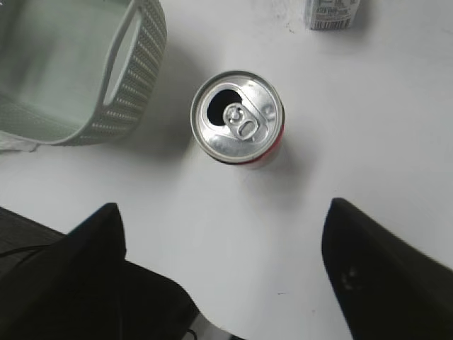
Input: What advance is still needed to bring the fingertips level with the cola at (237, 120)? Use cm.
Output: 7.9 cm more.
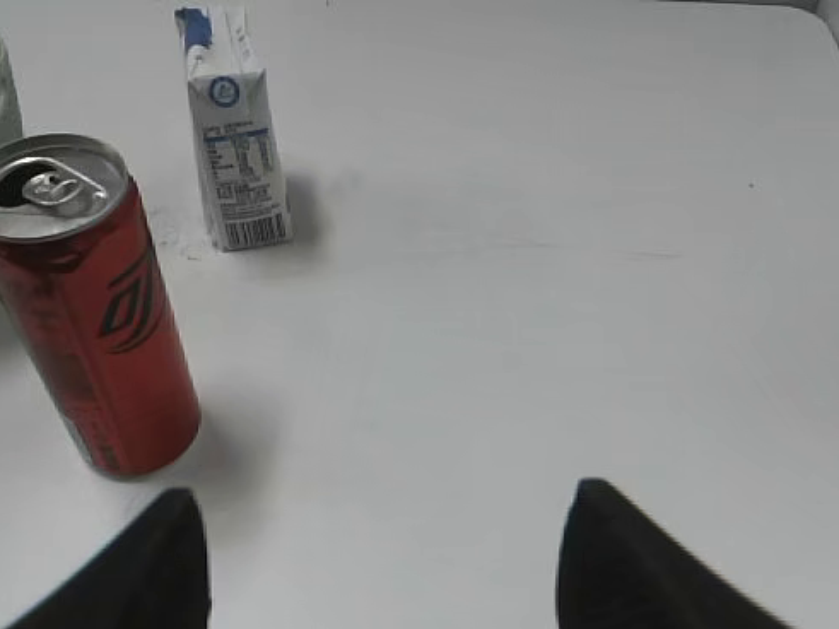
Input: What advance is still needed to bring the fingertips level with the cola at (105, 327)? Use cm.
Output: 17.6 cm more.
